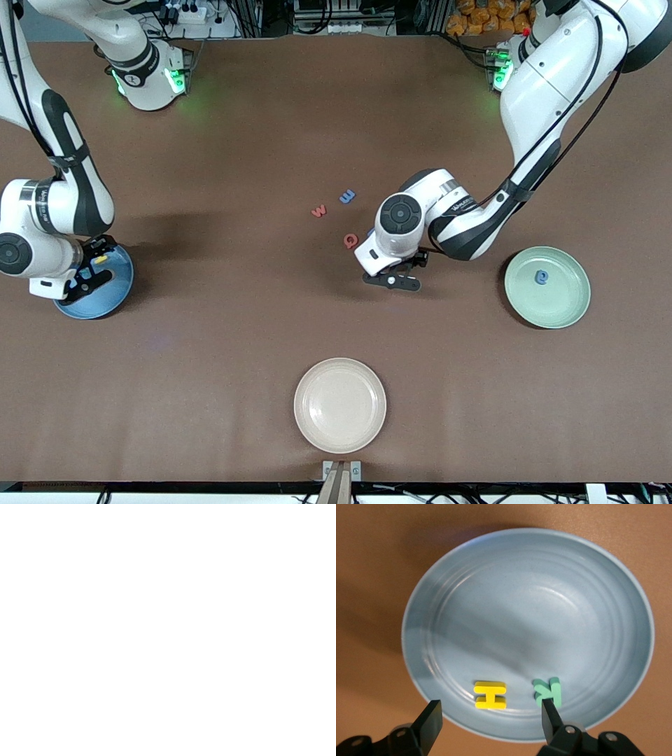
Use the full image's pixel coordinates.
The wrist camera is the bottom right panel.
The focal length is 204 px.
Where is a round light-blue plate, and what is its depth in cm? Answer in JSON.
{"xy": [609, 582], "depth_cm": 14.1}
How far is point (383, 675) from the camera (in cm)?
20.7
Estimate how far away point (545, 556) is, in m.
0.14
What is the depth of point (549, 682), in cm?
19.2
